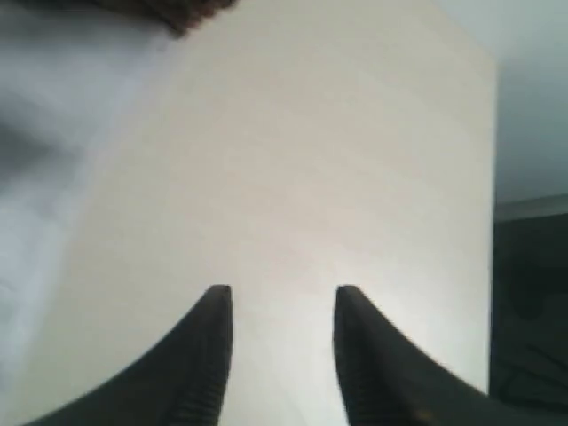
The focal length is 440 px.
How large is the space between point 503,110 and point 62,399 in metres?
0.76

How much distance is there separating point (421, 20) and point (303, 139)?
0.27 metres

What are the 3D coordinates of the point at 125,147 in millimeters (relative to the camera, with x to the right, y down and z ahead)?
(-99, -30, 277)

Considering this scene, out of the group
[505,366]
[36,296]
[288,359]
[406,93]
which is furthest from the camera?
[505,366]

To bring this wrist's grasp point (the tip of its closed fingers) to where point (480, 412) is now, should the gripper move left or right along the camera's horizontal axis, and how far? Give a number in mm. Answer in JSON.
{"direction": "right", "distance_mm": 29}

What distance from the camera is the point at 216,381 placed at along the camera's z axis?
0.358 feet

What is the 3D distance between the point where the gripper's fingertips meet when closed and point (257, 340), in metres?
0.21

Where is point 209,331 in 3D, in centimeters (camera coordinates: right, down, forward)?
(-1.6, 3.0, 9.6)

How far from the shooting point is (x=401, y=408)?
2.80 inches

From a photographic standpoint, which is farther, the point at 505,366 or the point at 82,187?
the point at 505,366

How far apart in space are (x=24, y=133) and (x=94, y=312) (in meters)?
0.11

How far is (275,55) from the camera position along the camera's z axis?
37.2 cm

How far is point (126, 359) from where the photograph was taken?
25.7cm

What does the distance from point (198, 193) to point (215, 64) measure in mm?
101

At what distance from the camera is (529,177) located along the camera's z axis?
101.2 cm

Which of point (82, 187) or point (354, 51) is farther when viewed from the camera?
point (354, 51)

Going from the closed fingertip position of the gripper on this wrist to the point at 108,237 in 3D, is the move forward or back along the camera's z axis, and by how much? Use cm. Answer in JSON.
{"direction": "forward", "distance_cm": 14.2}

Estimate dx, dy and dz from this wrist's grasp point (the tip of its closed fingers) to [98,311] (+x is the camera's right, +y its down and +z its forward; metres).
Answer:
(-0.105, 0.035, 0.131)

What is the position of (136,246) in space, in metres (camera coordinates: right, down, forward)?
(-0.091, 0.032, 0.272)

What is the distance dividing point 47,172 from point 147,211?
0.199ft

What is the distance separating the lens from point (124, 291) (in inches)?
10.34

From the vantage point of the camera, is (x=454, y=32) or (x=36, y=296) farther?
(x=454, y=32)

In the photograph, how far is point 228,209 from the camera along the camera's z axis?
1.046ft

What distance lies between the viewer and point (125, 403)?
0.215 feet

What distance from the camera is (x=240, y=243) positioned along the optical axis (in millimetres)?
321

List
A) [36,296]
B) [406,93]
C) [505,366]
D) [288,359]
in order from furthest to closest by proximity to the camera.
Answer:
[505,366] → [406,93] → [288,359] → [36,296]

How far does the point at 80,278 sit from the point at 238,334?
11.3 centimetres
